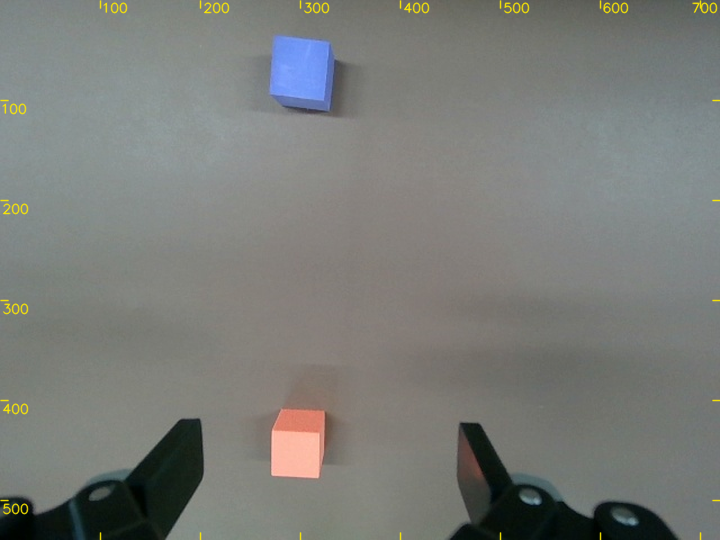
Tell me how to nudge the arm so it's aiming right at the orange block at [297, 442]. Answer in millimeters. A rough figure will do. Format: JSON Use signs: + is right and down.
{"right_mm": -66, "down_mm": 190}
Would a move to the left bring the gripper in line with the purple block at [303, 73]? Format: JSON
{"answer": true}
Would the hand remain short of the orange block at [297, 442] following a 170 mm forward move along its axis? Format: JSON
{"answer": true}
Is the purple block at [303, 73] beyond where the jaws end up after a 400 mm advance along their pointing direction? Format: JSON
{"answer": false}
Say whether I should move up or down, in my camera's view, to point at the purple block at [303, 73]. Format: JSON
{"answer": "up"}
